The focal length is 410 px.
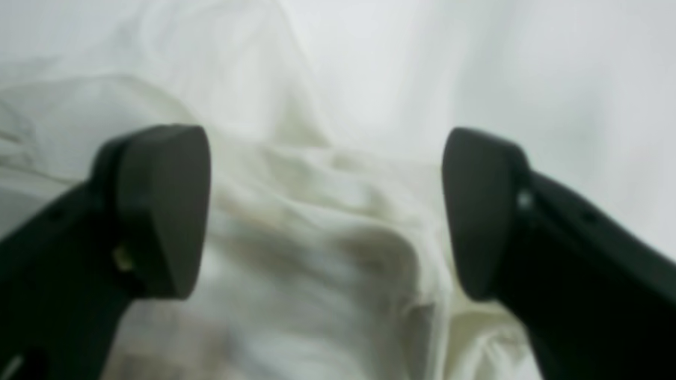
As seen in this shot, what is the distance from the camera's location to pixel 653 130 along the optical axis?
202 millimetres

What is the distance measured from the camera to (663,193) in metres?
0.20

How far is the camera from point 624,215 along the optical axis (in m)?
0.20

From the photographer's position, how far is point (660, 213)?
7.83 inches

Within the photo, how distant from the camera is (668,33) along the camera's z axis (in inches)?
7.98

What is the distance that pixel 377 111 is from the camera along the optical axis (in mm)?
225
